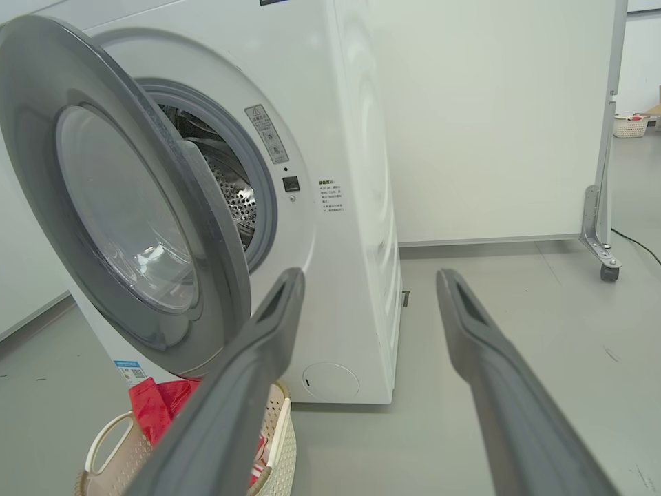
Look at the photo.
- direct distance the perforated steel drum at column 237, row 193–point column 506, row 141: 840mm
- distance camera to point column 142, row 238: 600mm
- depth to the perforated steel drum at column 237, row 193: 572mm
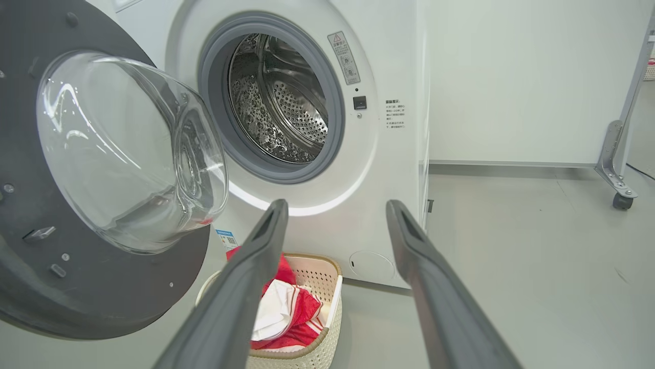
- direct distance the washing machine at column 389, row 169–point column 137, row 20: 593mm
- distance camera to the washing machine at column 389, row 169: 470mm
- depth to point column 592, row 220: 731mm
